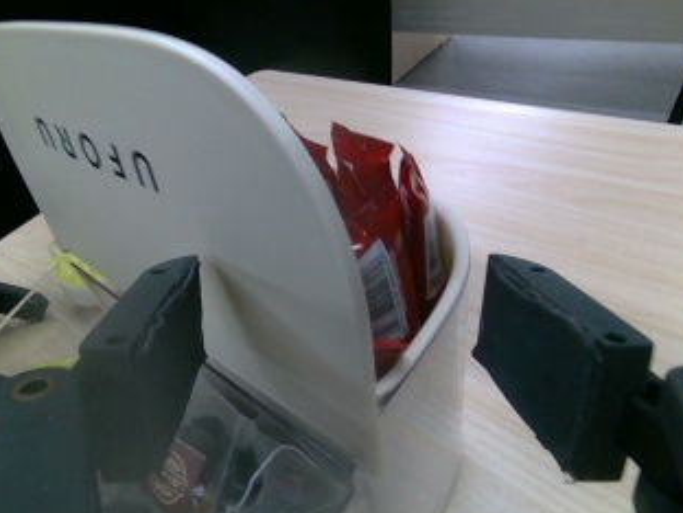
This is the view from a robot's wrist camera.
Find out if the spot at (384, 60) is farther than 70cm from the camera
yep
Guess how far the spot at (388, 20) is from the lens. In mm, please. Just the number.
1277
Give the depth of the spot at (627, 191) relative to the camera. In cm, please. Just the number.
33.4
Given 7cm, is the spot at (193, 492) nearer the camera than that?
nope
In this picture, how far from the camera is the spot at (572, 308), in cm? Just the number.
8.2
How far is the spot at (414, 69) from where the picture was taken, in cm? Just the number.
186.0
